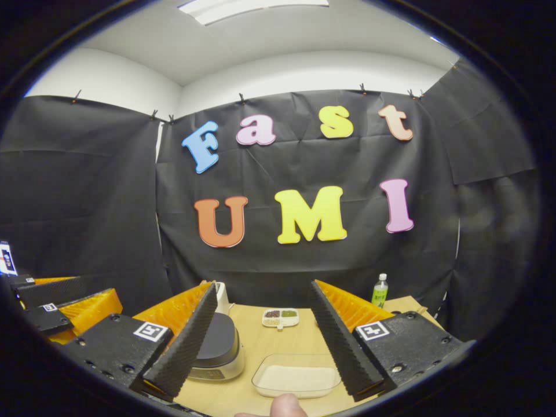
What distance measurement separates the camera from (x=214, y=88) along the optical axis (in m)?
1.431

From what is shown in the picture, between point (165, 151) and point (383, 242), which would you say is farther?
point (165, 151)

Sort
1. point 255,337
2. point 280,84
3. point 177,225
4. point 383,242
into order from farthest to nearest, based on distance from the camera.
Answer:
point 280,84, point 177,225, point 383,242, point 255,337

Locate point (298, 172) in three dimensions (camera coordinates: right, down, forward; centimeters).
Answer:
(11.4, -22.2, 98.8)

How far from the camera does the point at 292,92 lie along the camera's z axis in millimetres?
1034

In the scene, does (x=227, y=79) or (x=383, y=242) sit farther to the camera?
(x=227, y=79)

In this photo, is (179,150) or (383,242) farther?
(179,150)

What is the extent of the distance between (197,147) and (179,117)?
39.1cm

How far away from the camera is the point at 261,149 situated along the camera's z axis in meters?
1.020

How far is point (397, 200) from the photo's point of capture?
86.4 cm

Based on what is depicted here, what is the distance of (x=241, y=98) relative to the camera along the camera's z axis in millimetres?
1049

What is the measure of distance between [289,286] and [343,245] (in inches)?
14.78

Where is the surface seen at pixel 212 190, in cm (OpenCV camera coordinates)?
(-36.8, -11.6, 100.5)

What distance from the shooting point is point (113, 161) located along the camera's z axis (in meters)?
0.756

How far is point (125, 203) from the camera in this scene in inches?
31.13

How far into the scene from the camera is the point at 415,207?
83.6 centimetres

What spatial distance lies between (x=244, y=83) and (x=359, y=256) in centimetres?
181.0

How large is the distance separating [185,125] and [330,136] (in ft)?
3.088

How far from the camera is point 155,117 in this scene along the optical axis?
2.884 ft

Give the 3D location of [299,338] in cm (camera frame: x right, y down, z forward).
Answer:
(10.2, 56.7, 54.9)

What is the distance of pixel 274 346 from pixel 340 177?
0.948 m

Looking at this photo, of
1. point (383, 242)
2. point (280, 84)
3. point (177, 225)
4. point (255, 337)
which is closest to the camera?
point (255, 337)

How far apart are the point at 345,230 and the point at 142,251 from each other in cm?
112.1
